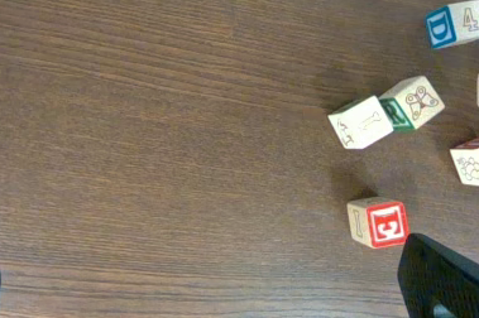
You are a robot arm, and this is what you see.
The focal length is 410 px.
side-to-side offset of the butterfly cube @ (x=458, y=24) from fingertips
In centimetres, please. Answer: 19.9 centimetres to the right
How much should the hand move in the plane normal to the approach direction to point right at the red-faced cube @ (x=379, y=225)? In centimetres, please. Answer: 13.0 centimetres to the right / 13.1 centimetres down
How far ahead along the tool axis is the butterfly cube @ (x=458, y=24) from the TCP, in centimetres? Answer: 24.5 centimetres
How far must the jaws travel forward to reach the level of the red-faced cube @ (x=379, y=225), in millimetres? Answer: 161 millimetres
